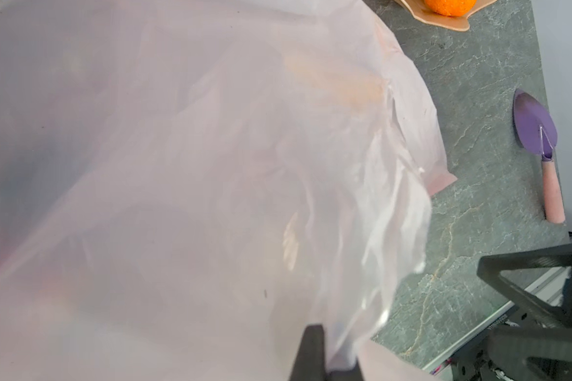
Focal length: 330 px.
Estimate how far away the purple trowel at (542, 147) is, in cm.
52.5
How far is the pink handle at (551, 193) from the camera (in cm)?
52.1
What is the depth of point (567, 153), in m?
0.614
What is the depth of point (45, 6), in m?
0.208
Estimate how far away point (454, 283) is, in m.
0.428
